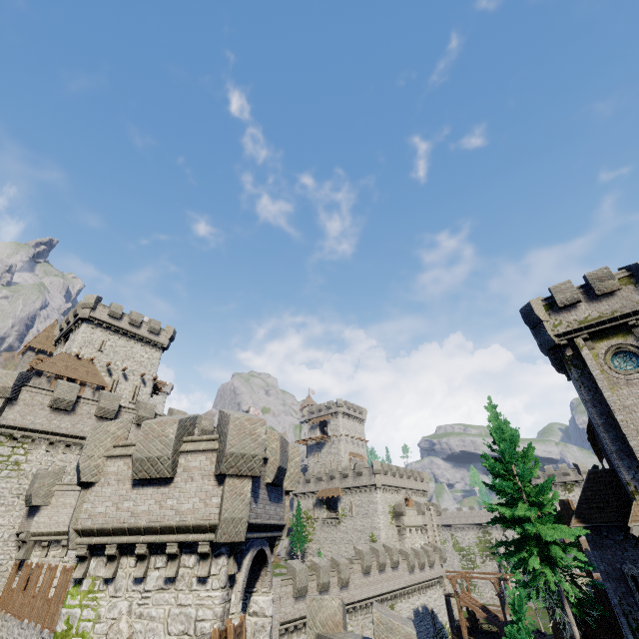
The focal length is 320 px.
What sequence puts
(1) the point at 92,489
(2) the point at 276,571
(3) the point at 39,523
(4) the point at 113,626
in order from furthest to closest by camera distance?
1. (2) the point at 276,571
2. (3) the point at 39,523
3. (1) the point at 92,489
4. (4) the point at 113,626

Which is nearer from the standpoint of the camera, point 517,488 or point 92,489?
point 92,489

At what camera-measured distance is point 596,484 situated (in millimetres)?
21375

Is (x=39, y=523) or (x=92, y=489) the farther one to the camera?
(x=39, y=523)

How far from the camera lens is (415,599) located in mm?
38344

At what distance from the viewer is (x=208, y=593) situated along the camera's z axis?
9.02 metres

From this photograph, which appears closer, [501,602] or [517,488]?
[517,488]

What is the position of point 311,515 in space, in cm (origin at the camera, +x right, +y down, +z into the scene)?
(-159, 3675, 5984)

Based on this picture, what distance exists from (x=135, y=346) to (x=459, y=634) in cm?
6300

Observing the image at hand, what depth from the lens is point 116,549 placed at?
31.9 ft

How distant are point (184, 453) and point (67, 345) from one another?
3801cm

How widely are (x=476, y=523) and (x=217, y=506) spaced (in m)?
83.0

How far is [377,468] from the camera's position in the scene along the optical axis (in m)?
54.8

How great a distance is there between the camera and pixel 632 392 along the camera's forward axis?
19.2 meters

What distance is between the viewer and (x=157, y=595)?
919 cm

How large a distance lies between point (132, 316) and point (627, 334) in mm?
49268

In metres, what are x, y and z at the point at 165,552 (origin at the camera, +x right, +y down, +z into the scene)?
(-4.70, 7.11, 9.74)

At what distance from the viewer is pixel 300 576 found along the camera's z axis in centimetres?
2592

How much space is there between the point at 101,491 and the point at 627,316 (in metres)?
29.4

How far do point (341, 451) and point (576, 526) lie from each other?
5102cm

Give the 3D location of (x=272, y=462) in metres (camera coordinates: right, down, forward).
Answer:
(-1.84, 5.55, 12.38)

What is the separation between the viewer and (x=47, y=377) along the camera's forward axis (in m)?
31.4

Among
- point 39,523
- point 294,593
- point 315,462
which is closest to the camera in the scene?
point 39,523
